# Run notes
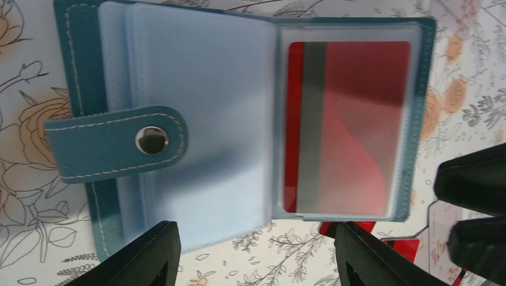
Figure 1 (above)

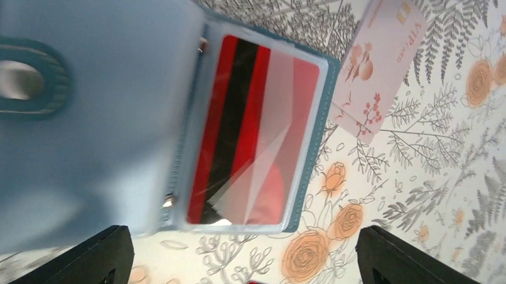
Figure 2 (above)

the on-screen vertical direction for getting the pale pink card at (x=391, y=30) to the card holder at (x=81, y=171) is down
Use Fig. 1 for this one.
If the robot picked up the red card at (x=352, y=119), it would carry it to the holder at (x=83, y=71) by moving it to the left in the frame.
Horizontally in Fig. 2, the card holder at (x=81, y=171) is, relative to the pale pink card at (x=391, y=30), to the left.
